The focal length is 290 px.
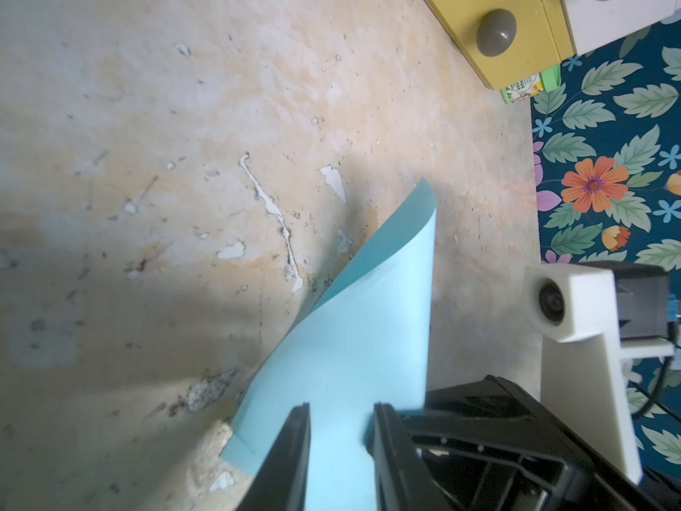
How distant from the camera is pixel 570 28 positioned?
0.234 metres

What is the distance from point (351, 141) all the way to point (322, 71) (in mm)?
35

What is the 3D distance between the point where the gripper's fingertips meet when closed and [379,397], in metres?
0.034

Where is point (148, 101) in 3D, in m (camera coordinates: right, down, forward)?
(-0.062, -0.046, 0.093)

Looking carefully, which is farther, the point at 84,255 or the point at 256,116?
the point at 256,116

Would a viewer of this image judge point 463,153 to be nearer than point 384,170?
No

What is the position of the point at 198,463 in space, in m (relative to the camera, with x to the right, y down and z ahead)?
(-0.048, 0.065, 0.096)

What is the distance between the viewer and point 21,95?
7.5cm

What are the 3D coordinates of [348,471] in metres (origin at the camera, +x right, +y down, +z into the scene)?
(0.004, 0.087, 0.122)

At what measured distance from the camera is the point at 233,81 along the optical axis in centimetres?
11.4

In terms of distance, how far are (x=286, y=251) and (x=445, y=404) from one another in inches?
4.29

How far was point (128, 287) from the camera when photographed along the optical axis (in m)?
0.087

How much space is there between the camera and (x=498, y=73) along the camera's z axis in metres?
0.289

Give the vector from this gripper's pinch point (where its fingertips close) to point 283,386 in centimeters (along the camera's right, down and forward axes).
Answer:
(-2.5, -0.3, 1.7)

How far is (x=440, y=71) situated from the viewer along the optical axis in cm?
24.2

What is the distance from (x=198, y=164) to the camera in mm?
103

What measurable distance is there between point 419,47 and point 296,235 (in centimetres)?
18.5

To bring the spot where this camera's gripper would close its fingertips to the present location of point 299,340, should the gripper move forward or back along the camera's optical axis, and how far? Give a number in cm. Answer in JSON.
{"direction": "forward", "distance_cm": 2.1}

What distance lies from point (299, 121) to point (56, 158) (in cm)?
8.7

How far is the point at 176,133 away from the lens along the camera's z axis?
0.324 ft

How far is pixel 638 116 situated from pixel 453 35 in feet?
1.478

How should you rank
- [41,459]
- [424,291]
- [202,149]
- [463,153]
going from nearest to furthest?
[41,459] < [202,149] < [424,291] < [463,153]

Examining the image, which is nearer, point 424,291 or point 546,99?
point 424,291

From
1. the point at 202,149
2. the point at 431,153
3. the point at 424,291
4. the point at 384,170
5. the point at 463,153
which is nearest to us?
the point at 202,149

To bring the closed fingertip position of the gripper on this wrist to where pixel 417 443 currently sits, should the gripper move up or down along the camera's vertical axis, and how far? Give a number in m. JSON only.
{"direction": "down", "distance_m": 0.025}

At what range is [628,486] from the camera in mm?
110

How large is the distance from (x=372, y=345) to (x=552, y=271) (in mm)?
85
